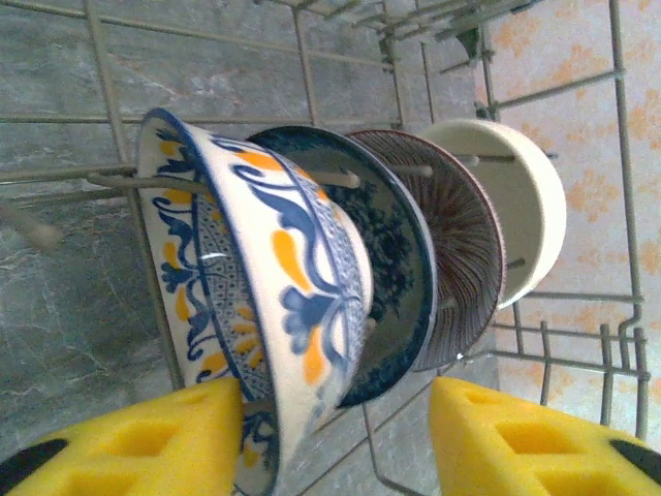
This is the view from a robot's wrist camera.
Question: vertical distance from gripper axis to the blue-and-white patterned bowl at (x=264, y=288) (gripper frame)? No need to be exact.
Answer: The vertical component of the blue-and-white patterned bowl at (x=264, y=288)'s offset from the gripper axis, in the wrist image, is 3 cm up.

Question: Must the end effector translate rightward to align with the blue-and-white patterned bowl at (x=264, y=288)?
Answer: No

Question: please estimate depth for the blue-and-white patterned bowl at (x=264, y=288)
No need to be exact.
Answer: From the viewpoint of this photo, the blue-and-white patterned bowl at (x=264, y=288) is 8 cm away.

